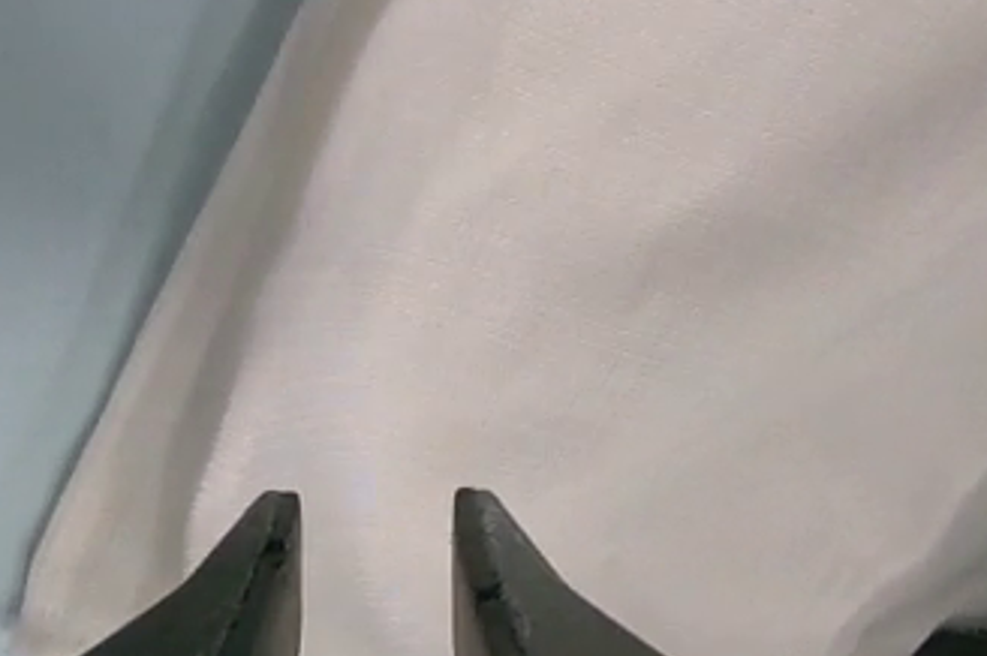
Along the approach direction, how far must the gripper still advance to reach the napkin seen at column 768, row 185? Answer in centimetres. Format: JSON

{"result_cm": 7.2}

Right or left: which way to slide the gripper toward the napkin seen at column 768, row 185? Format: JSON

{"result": "right"}

